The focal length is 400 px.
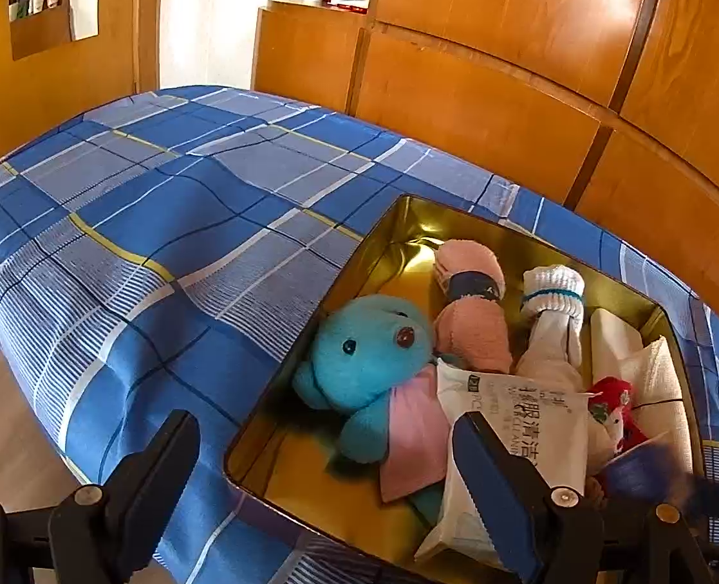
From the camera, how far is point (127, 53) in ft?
4.103

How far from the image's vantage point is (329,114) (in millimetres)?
586

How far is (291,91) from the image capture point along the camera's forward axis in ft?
2.209

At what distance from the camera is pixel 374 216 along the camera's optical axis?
38.2 centimetres

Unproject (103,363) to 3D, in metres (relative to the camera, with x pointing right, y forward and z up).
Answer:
(-0.158, 0.205, -0.043)

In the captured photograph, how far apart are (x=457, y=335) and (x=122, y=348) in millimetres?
206

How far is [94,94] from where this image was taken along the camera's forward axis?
123.6 centimetres

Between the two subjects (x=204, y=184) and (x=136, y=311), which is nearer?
(x=136, y=311)

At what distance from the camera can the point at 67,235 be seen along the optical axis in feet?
0.915

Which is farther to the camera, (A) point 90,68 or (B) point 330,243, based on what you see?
(A) point 90,68

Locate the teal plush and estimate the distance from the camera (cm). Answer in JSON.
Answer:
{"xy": [365, 352], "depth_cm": 18.8}

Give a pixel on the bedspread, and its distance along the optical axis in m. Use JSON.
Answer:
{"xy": [149, 217], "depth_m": 0.307}

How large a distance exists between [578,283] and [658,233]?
0.345m

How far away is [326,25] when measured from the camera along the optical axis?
0.560 meters

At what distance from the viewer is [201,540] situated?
0.154m

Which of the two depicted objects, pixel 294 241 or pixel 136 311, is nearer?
pixel 136 311

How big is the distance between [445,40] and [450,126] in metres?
0.135

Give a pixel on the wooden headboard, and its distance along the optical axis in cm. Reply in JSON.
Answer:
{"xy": [521, 101], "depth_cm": 48.0}

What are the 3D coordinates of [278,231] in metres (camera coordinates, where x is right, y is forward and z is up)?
(-0.070, 0.336, 0.052)

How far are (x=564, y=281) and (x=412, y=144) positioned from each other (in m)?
0.348
